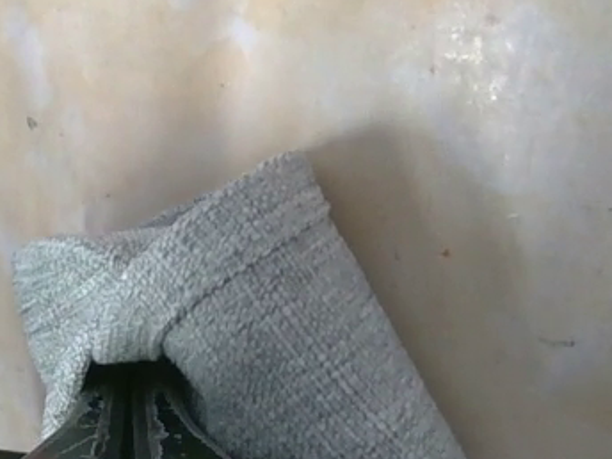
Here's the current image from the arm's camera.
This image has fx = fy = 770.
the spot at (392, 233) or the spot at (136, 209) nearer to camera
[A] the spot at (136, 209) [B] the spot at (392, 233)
B
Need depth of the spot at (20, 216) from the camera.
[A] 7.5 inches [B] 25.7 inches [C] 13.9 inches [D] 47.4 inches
A
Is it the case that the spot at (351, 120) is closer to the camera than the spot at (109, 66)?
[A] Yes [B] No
A
